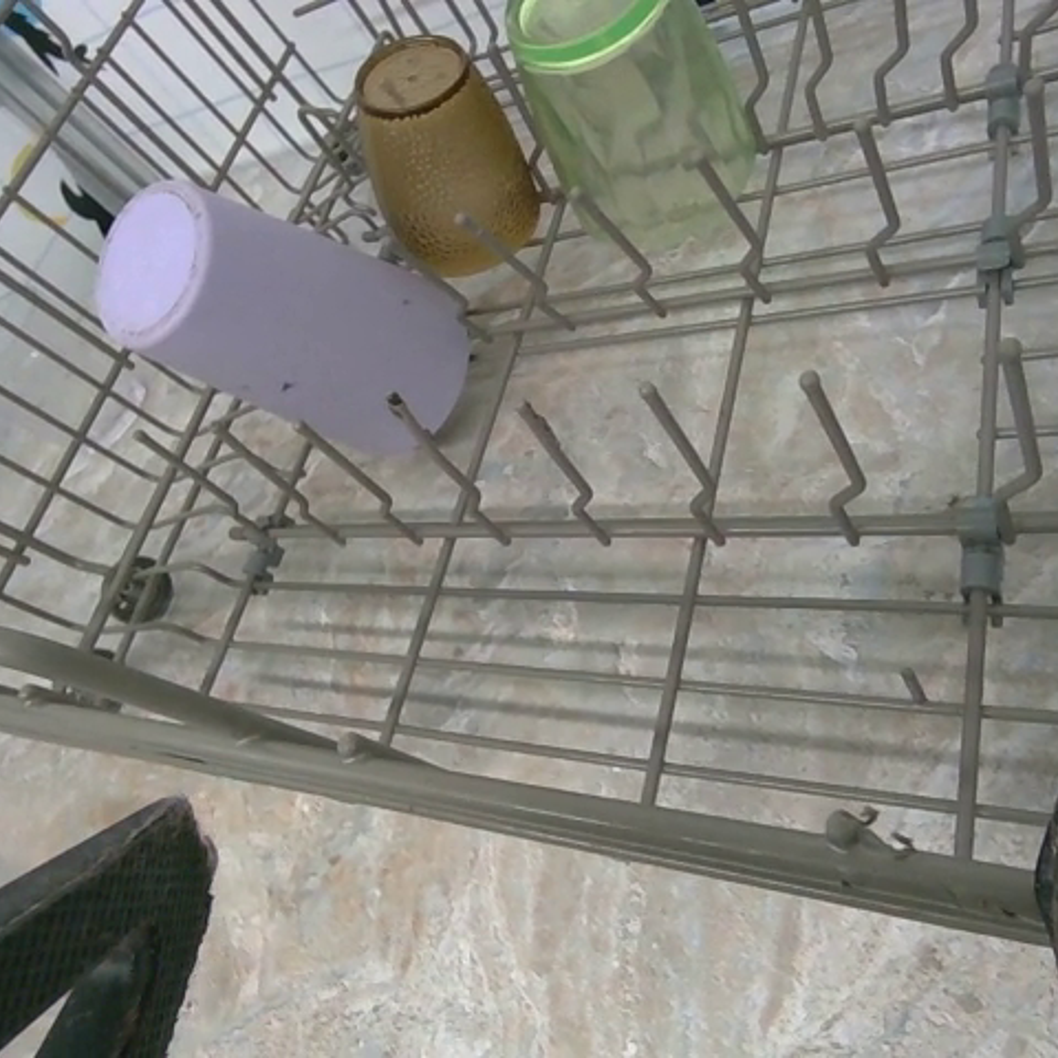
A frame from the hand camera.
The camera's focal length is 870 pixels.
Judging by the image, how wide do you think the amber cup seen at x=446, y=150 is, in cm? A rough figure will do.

Around 6cm across.

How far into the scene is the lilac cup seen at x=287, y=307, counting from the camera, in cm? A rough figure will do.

The lilac cup seen at x=287, y=307 sits about 31cm away.

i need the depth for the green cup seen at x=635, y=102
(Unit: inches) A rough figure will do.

I'd say 12in.

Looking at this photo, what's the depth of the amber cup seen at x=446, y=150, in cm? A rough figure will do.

Looks like 35cm.

